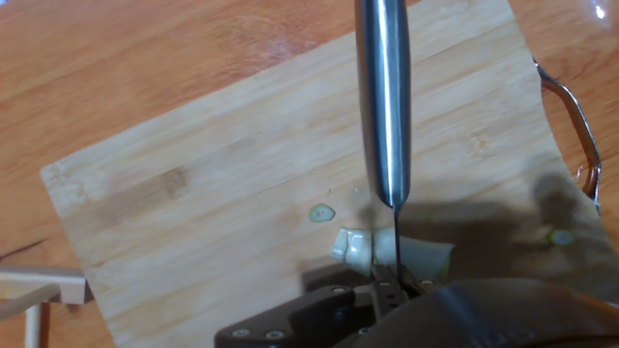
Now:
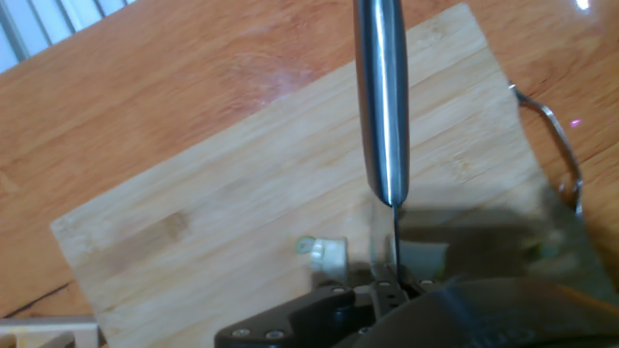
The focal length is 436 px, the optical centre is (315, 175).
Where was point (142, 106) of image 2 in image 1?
[134, 62]
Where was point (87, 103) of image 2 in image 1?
[76, 53]
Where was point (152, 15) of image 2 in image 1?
out of view
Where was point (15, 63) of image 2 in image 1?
out of view
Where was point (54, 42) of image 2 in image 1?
out of view
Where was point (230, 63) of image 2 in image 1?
[232, 25]
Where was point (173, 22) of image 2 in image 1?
out of view
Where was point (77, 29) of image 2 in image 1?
out of view
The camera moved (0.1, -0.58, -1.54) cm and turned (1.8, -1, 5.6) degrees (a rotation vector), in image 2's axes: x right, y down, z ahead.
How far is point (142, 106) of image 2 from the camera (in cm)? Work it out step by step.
Match in image 1: (134, 62)
Lens distortion: small
Without the rotation = (134, 62) rotated by (-1.8, 1, -5.6) degrees = (135, 95)
Disparity in y = 95 - 106 = -11 px
Pixels from centre = 95 - 175 = -80 px
Depth = (focal length * move down - pixels from centre * move ahead) / disparity = (436 * (-0.58) - (-80) * (-1.54)) / (-11) = (-252.88 - 123.2) / (-11) = -376.08 / (-11) = 34.2 cm
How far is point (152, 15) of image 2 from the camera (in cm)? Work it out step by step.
Match in image 1: out of view, so can't triangulate
Depth ≈ 33.2 cm
